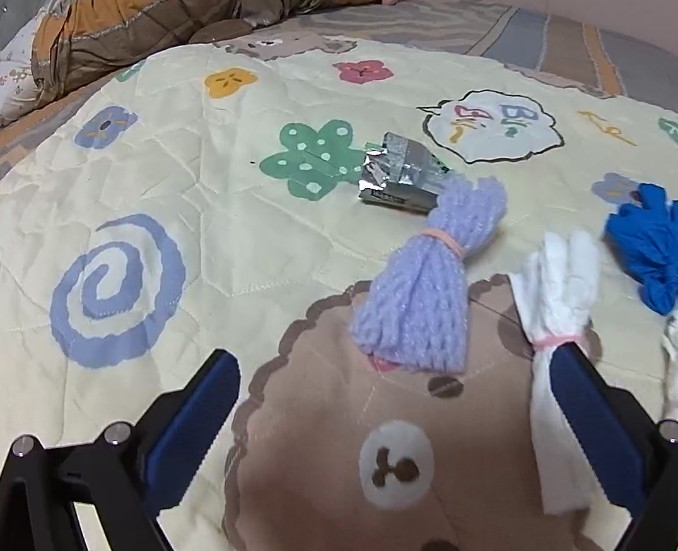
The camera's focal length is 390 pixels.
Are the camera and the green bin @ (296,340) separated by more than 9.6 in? This photo doesn't show any green bin.
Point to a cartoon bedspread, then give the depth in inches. (173,167), 12.1 in
